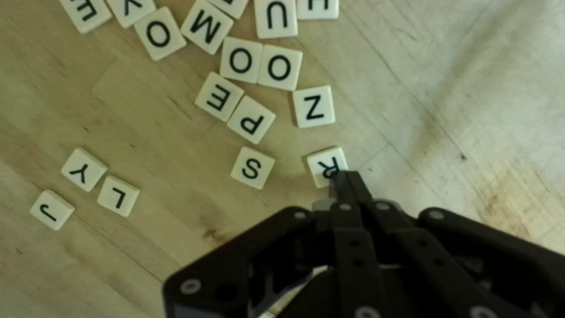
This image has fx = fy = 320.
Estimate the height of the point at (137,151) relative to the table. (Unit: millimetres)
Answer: about 0 millimeters
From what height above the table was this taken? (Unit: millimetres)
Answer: about 164 millimeters
